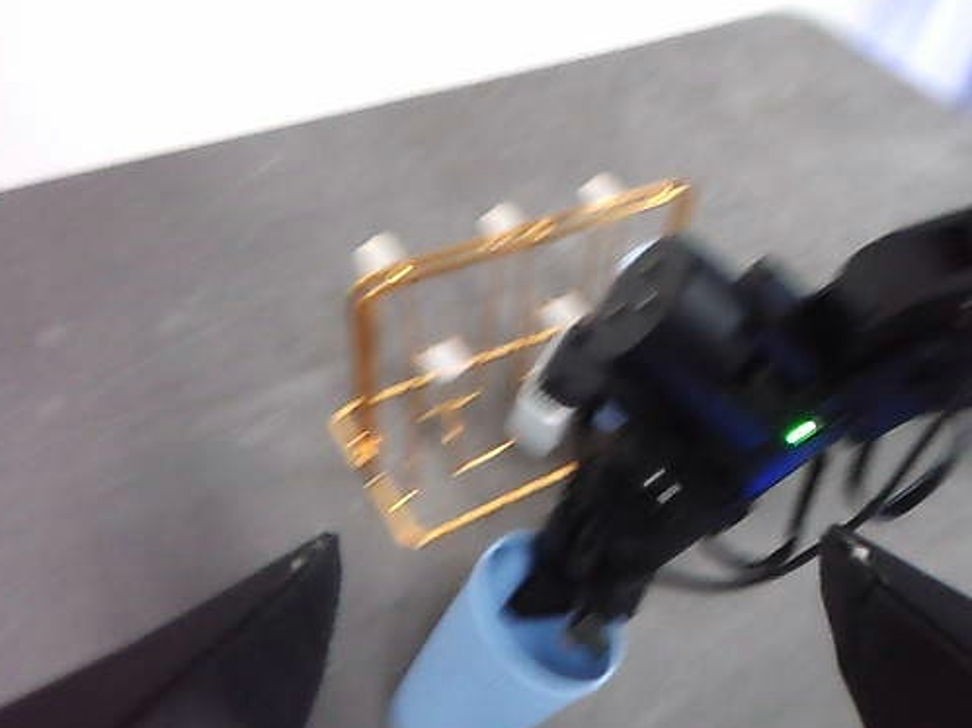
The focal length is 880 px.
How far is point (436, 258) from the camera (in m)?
0.50
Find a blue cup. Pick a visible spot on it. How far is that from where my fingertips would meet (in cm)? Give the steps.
Where the fingertips would meet: at (580, 558), depth ~ 13.3 cm
Blue cup: at (494, 672), depth ~ 38.3 cm
Ahead = object depth - fingertip depth = 38.3 - 13.3 = 25.0 cm
Right of the fingertips ~ -3.7 cm
Down from the fingertips ~ 10.0 cm
Straight-line distance = sqrt(ahead**2 + right**2 + down**2) = sqrt(25.0**2 + (-3.7)**2 + 10.0**2) = 27.2 cm
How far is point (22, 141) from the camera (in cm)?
72.4
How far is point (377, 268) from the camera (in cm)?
52.1
